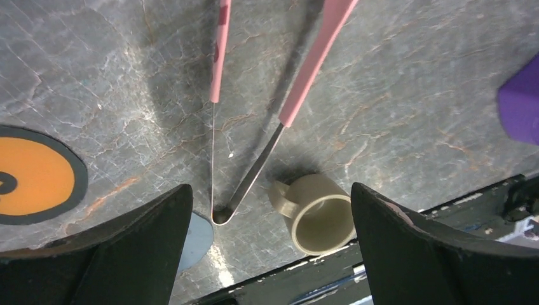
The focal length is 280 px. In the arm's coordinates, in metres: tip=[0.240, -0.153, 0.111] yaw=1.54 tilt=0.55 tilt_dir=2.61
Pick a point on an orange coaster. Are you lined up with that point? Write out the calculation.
Orange coaster: pixel (44, 171)
Where the gripper would land: (238, 130)
Offset right in the picture ≈ -0.150 m
Offset up in the picture ≈ -0.017 m
Picture right, in the arm's axes = (cos(yaw), sin(yaw)) = (cos(1.54), sin(1.54)) = (0.031, 1.000)
Picture up, in the arm's axes = (-sin(yaw), cos(yaw)) = (-1.000, 0.031)
Move = offset right · picture right + offset up · picture up = -0.150 · (0.031, 1.000) + (-0.017) · (-1.000, 0.031) = (0.012, -0.151) m
Goal = tip + move = (0.240, -0.153) + (0.012, -0.151) = (0.252, -0.304) m
Distance to move = √(0.012² + (-0.151)²) = 0.151 m
Lined up (within 0.02 m)? 0.151 ≥ 0.02, so no
